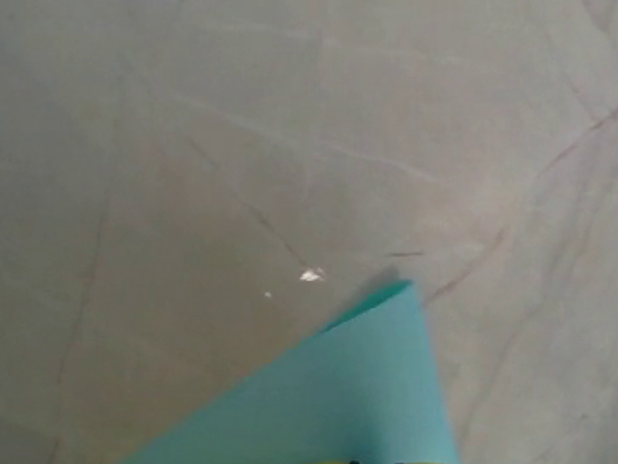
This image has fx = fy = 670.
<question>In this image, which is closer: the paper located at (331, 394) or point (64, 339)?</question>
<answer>point (64, 339)</answer>
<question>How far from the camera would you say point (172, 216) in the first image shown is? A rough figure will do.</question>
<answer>3 inches</answer>
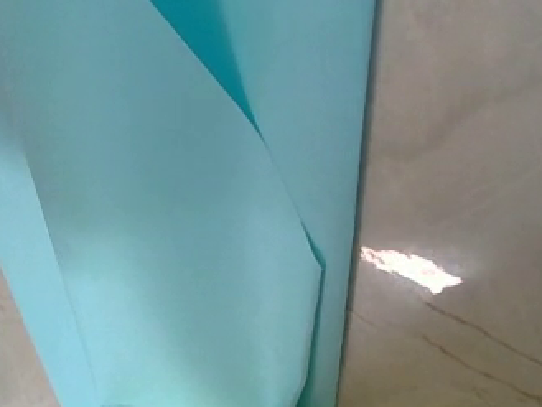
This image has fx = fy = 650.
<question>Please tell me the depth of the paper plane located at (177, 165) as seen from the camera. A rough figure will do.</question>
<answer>4 inches</answer>
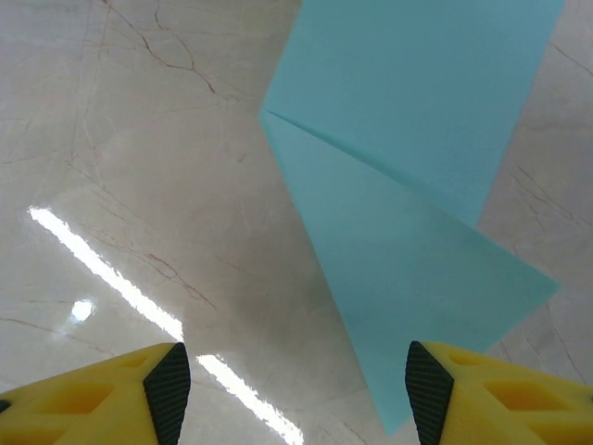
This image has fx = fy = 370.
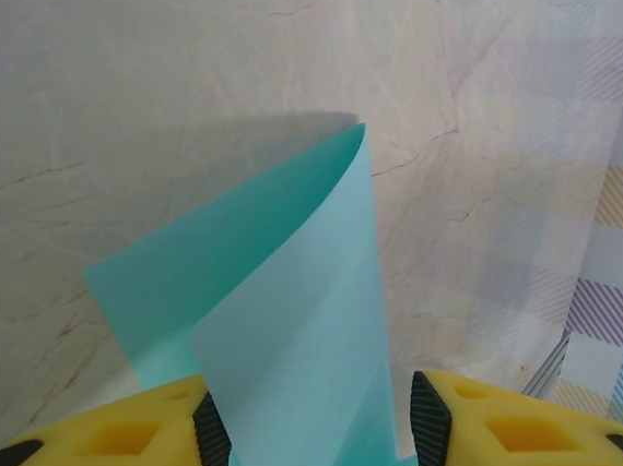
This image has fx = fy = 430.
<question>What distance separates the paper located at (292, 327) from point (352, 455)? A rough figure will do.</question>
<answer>4 inches</answer>
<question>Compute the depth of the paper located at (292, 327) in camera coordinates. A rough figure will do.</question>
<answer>5 inches</answer>
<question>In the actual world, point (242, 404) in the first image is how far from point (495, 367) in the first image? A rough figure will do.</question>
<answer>2 inches</answer>
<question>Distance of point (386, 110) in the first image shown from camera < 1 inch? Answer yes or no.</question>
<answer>no</answer>
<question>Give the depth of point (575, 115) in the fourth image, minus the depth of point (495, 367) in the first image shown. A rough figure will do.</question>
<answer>10 inches</answer>
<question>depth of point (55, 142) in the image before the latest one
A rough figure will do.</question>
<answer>5 inches</answer>
